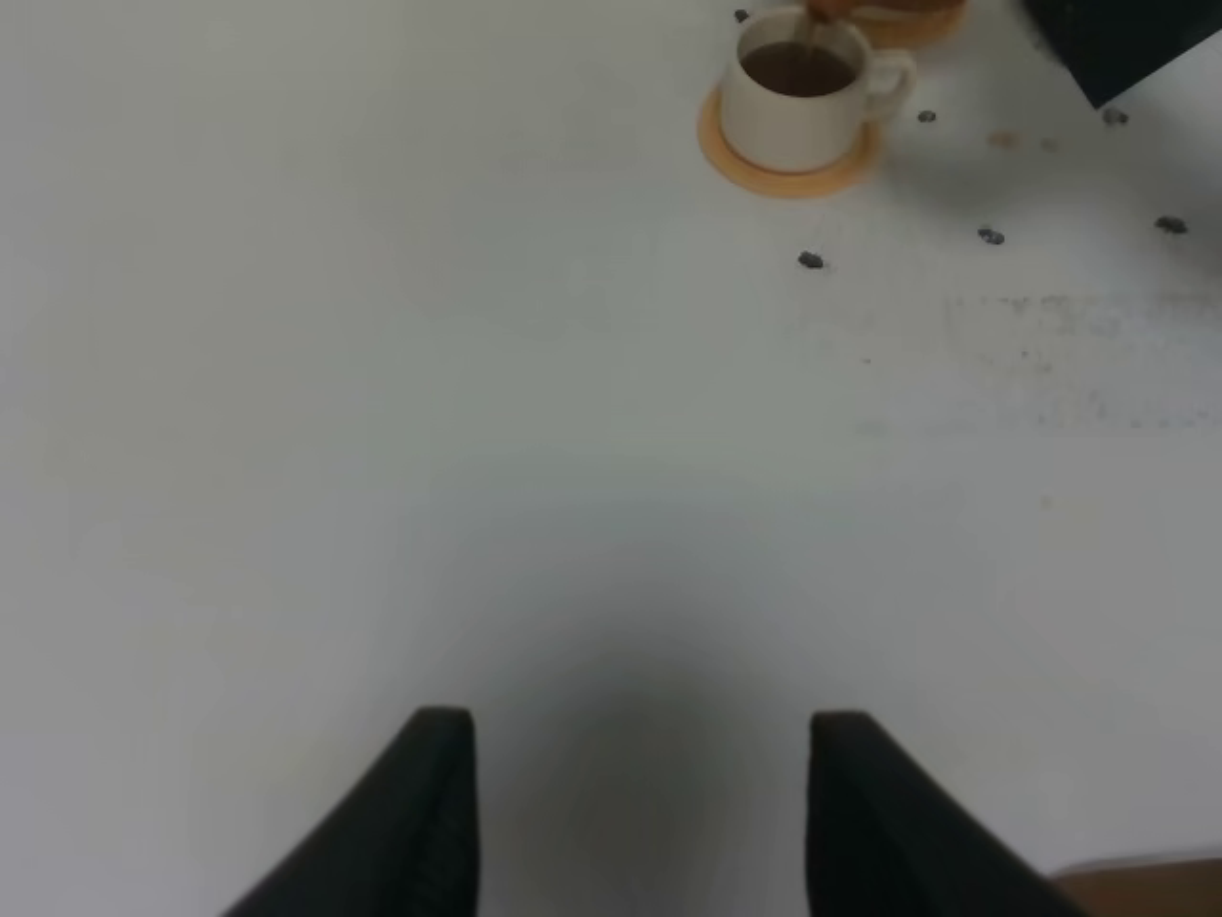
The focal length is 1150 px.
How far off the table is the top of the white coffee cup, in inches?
Its top is 1.6 in up.
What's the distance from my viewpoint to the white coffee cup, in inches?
I'd say 17.7 in.
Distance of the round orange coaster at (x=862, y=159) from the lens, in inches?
Around 18.7 in.
